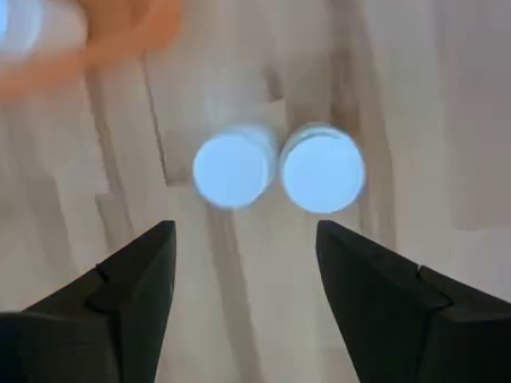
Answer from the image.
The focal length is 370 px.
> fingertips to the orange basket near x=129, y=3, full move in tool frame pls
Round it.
left by 7 centimeters, then up by 8 centimeters, then forward by 17 centimeters
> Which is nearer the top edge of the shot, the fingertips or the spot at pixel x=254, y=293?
the fingertips
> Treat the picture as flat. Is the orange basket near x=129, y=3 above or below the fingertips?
above
